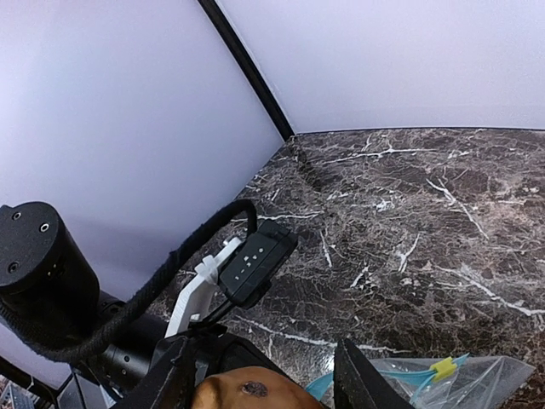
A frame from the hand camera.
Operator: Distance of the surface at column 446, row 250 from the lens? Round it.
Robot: Looks like 0.34 metres.
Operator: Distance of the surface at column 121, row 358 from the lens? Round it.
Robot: Looks like 0.14 metres.
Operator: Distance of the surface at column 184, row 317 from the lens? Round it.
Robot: Looks like 0.15 metres.
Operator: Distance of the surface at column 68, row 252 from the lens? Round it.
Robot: Looks like 0.12 metres.
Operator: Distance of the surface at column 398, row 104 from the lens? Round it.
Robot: Looks like 0.59 metres.
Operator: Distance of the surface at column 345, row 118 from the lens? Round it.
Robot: Looks like 0.73 metres.
